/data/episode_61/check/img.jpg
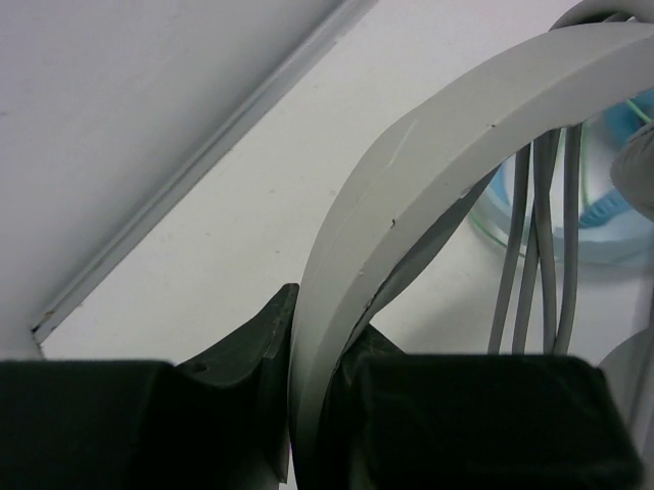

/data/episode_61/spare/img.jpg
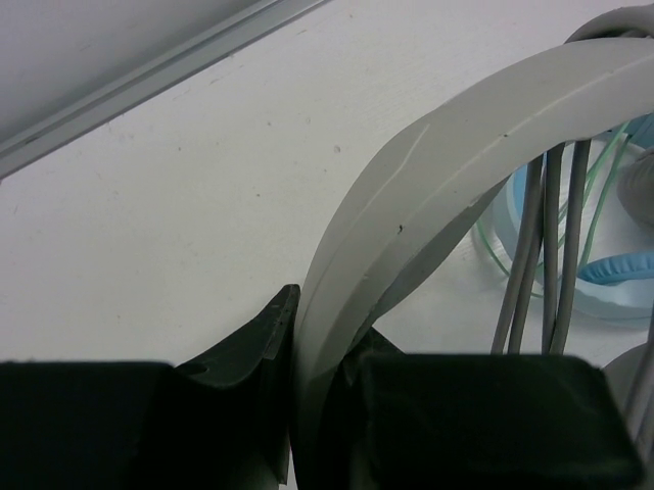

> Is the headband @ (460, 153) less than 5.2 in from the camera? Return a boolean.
True
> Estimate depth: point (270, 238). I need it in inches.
16.6
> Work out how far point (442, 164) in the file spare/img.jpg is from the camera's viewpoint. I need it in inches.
2.9
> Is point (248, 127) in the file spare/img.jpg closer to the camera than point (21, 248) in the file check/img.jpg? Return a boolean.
True
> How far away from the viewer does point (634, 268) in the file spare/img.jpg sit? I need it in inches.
12.0
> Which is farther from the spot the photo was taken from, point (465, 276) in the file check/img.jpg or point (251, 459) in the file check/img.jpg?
point (465, 276) in the file check/img.jpg
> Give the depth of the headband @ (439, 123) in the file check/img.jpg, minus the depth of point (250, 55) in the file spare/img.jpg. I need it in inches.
-14.4
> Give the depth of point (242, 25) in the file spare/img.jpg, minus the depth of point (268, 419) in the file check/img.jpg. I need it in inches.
15.4
